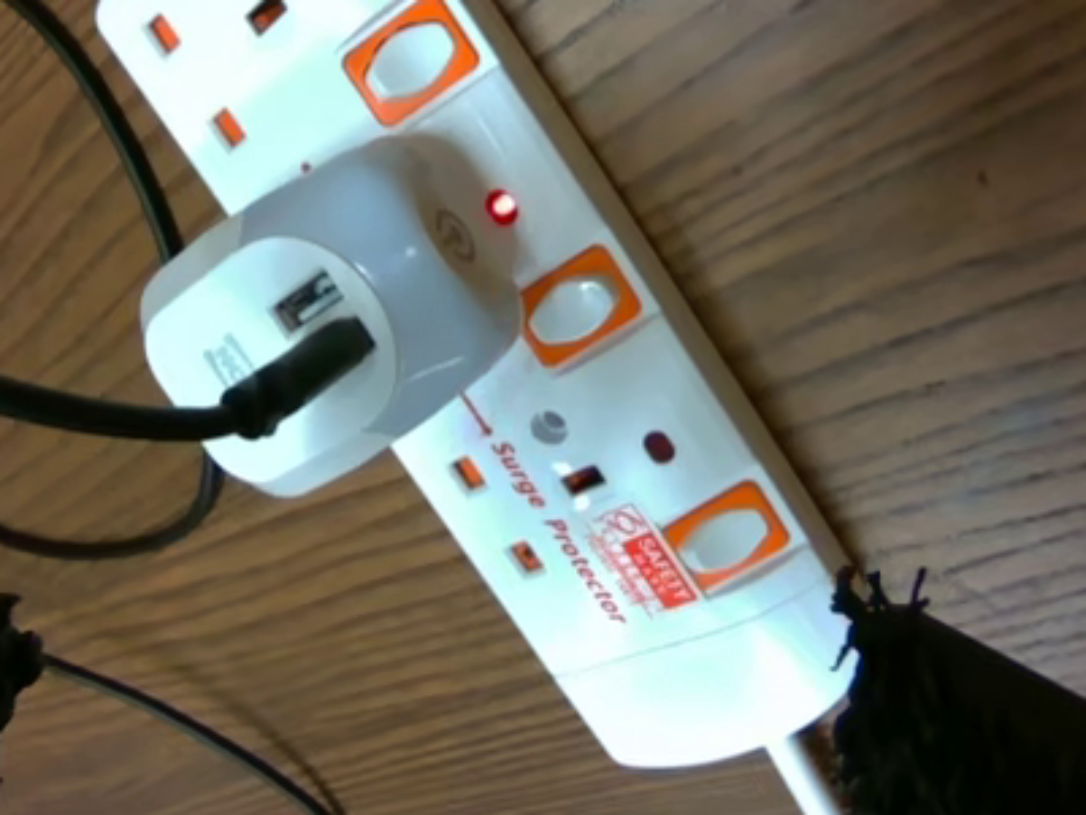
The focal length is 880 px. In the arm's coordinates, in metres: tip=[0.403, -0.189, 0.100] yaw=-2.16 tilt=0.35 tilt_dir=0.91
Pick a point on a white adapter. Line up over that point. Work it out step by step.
White adapter: at (394, 250)
Spot straight below the gripper: (592, 353)
Offset right in the picture: about -0.026 m
Offset up in the picture: about 0.027 m
Picture right, in the arm's axes = (cos(yaw), sin(yaw)) = (cos(-2.16), sin(-2.16)) = (-0.556, -0.831)
Picture up, in the arm's axes = (-sin(yaw), cos(yaw)) = (0.831, -0.556)
Move = offset right * picture right + offset up * picture up = -0.026 * (-0.556, -0.831) + 0.027 * (0.831, -0.556) = (0.037, 0.007) m
Goal = tip + move = (0.403, -0.189) + (0.037, 0.007) = (0.440, -0.182) m
Length of the move = sqrt(0.037^2 + 0.007^2) = 0.038 m
Lined up before the move (within 0.02 m)? 0.038 >= 0.02, so no
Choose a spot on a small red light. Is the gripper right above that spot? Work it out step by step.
Small red light: at (499, 207)
Spot straight below the gripper: (592, 353)
Offset right in the picture: about -0.019 m
Offset up in the picture: about 0.027 m
Picture right, in the arm's axes = (cos(yaw), sin(yaw)) = (cos(-2.16), sin(-2.16)) = (-0.556, -0.831)
Picture up, in the arm's axes = (-sin(yaw), cos(yaw)) = (0.831, -0.556)
Move = offset right * picture right + offset up * picture up = -0.019 * (-0.556, -0.831) + 0.027 * (0.831, -0.556) = (0.033, 0.001) m
Goal = tip + move = (0.403, -0.189) + (0.033, 0.001) = (0.436, -0.188) m
Length of the move = sqrt(0.033^2 + 0.001^2) = 0.033 m
Lined up (within 0.02 m)? 0.033 >= 0.02, so no
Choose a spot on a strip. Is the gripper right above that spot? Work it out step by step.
Strip: at (664, 575)
Spot straight below the gripper: (592, 353)
Offset right in the picture: about 0.018 m
Offset up in the picture: about -0.045 m
Picture right, in the arm's axes = (cos(yaw), sin(yaw)) = (cos(-2.16), sin(-2.16)) = (-0.556, -0.831)
Picture up, in the arm's axes = (-sin(yaw), cos(yaw)) = (0.831, -0.556)
Move = offset right * picture right + offset up * picture up = 0.018 * (-0.556, -0.831) + (-0.045) * (0.831, -0.556) = (-0.047, 0.010) m
Goal = tip + move = (0.403, -0.189) + (-0.047, 0.010) = (0.356, -0.179) m
Length of the move = sqrt((-0.047)^2 + 0.010^2) = 0.048 m
Lined up (within 0.02 m)? 0.048 >= 0.02, so no
